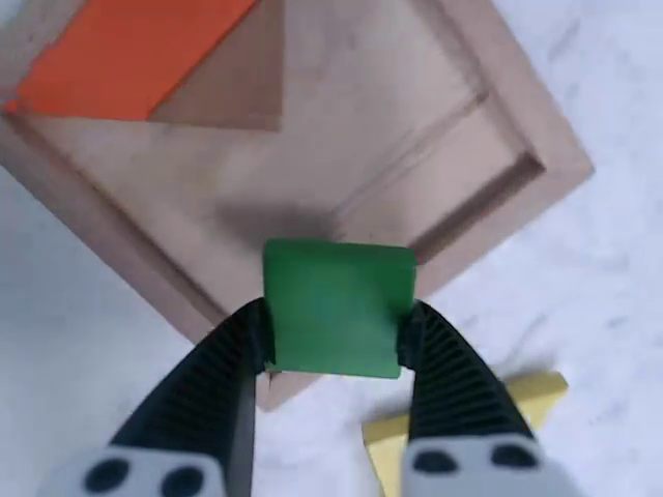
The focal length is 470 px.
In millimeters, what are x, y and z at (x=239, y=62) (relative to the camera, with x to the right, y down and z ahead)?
(-26, -47, 119)

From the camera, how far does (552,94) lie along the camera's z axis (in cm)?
12.3

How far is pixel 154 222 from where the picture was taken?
0.135 m

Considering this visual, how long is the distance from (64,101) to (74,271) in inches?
1.95

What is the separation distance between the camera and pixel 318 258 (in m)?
0.113

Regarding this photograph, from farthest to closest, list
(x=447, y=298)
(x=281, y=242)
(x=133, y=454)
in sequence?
1. (x=447, y=298)
2. (x=281, y=242)
3. (x=133, y=454)

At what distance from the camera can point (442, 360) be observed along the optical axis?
10.1 centimetres

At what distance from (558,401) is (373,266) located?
0.298ft

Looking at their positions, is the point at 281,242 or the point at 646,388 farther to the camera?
the point at 646,388

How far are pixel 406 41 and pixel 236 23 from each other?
0.139 ft

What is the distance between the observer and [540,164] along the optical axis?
5.05 inches

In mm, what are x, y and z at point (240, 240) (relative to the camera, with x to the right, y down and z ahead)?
(-30, -2, 136)

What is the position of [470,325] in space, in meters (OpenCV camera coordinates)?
(0.040, 0.024, 0.147)

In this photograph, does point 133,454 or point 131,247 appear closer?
point 133,454

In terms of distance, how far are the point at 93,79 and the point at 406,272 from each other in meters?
0.094

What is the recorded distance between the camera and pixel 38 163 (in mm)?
126

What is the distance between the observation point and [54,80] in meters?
0.121

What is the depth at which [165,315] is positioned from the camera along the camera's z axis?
14.3 cm

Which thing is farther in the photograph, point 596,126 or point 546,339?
point 546,339

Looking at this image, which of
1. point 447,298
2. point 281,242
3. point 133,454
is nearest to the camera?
point 133,454

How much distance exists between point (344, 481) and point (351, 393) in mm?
38

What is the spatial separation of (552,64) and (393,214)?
56 millimetres

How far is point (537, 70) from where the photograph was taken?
121 mm
